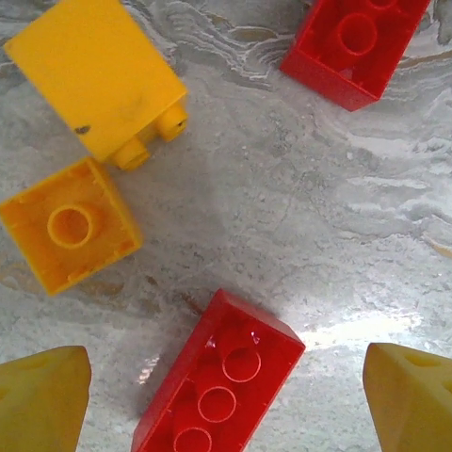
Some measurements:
If I exchange the positions of the yellow brick located at (85, 52) and the red lego located at (350, 44), which way does the yellow brick located at (85, 52) travel in this photo, left or right?
right

Suppose someone mistakenly exchanged the positions of the yellow brick located at (85, 52) and the red lego located at (350, 44). Would the red lego located at (350, 44) end up on the left or right of the yellow brick located at (85, 52) from this camera's view?
left

Suppose a fan blew on the orange-yellow brick located at (70, 223) from the side that faces away from the centre of the picture. Which way would it get pushed, right or left?
right

If the gripper slid straight sideways into the orange-yellow brick located at (70, 223), which side of the orange-yellow brick located at (70, 223), as the camera sees it, would take the hit, left or right?
right

